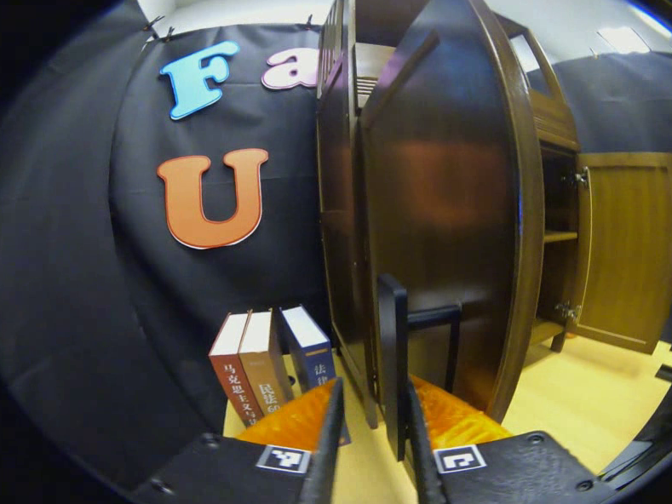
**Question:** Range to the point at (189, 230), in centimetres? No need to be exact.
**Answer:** The camera is 66 centimetres from the point at (189, 230).

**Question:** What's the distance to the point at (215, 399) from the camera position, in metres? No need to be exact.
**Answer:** Around 0.72 metres.

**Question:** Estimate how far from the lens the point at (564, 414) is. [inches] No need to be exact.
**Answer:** About 11 inches.

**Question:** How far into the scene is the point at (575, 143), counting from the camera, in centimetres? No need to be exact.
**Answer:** Maybe 39 centimetres.

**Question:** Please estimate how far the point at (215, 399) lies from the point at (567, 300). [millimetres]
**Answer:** Around 1103 millimetres, point to point.

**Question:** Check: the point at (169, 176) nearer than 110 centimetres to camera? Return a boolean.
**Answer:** True

